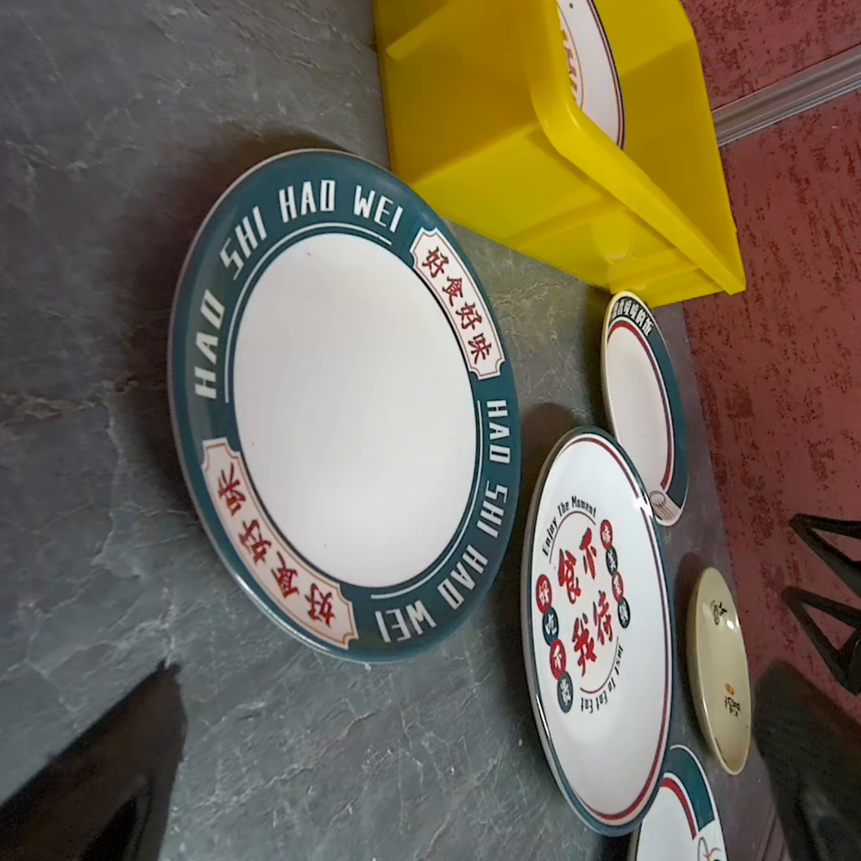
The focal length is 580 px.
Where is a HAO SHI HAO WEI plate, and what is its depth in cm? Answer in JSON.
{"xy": [341, 371], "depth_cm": 22.8}
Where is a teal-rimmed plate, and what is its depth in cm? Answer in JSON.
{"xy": [640, 378], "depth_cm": 51.6}
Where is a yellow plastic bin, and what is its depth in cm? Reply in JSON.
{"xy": [502, 151], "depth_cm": 25.6}
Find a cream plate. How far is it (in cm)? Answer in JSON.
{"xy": [720, 619], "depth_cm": 56.5}
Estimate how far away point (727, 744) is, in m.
0.515
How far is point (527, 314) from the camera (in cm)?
38.2
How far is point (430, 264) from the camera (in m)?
0.282
